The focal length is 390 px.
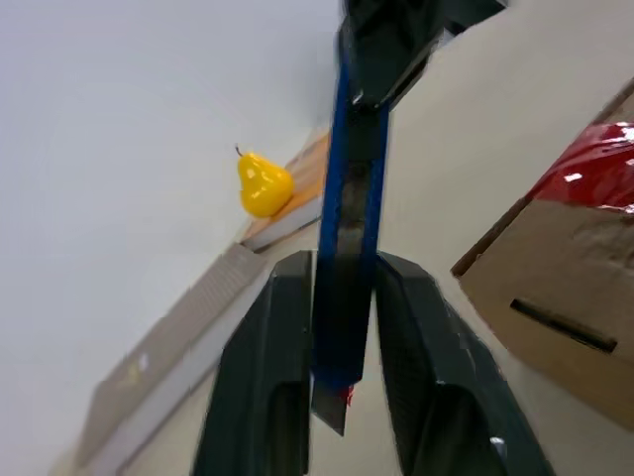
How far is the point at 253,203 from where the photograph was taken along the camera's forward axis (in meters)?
0.490

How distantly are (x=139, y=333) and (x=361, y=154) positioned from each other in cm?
56.4

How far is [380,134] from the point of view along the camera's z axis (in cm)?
9.1

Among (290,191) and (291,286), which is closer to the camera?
(291,286)

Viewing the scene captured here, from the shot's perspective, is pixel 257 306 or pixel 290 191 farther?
pixel 290 191

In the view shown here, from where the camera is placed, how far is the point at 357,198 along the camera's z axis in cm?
9.1

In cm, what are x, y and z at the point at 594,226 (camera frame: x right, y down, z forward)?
(6.4, -0.3, 8.9)

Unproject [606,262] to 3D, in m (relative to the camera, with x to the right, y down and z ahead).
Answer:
(0.067, 0.005, 0.089)

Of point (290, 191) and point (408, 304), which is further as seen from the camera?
point (290, 191)

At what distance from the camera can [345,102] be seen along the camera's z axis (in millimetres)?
92

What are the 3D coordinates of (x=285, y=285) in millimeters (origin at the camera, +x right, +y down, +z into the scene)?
(-6, 9, 74)

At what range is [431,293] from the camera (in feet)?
0.245

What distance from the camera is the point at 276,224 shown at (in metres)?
0.471

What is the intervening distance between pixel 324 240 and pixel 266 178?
0.402 m

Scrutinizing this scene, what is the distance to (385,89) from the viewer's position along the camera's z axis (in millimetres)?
91

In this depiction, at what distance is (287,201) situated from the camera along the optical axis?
491 millimetres

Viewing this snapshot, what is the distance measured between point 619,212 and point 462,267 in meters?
0.037

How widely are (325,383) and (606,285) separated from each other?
0.230 feet

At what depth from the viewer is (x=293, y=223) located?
46.0cm

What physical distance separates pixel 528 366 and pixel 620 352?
5.2cm
